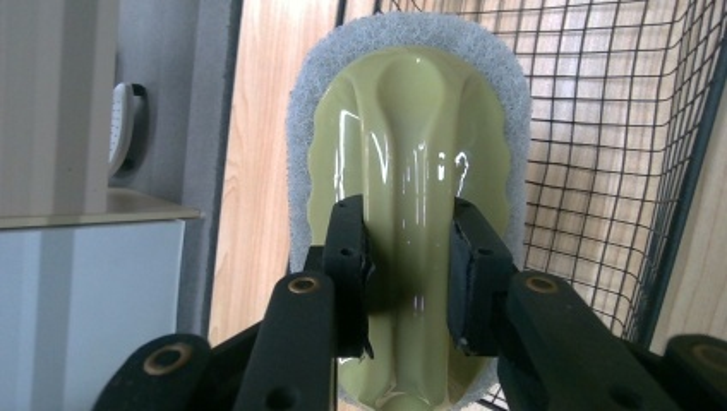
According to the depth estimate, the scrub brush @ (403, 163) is 8.7 cm from the camera.
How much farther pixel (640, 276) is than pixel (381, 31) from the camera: 9.1 cm.
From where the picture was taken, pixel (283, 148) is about 34.5 cm away.
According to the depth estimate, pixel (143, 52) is 165.7 cm from the camera.
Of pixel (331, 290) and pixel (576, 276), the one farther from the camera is pixel (576, 276).
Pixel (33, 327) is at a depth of 105.4 cm.
